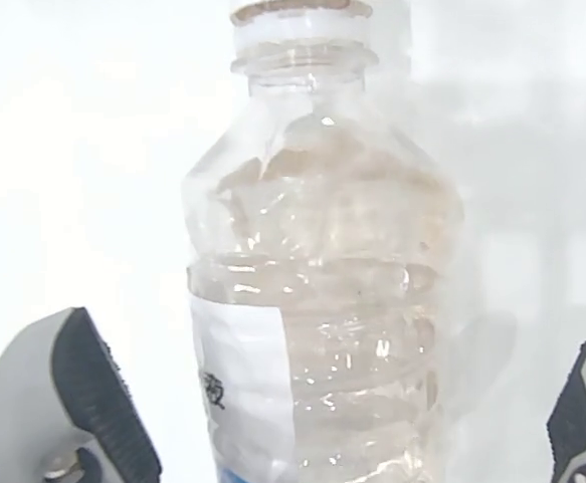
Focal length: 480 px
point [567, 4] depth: 128 mm
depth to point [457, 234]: 146 mm
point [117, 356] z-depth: 183 mm
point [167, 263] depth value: 169 mm
